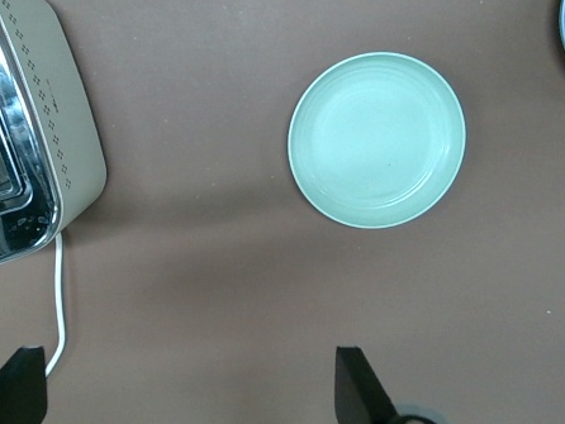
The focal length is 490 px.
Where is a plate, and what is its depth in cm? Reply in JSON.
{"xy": [378, 133], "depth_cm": 56.6}
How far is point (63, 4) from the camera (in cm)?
54.7
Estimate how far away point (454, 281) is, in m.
0.60
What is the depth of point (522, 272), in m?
0.60
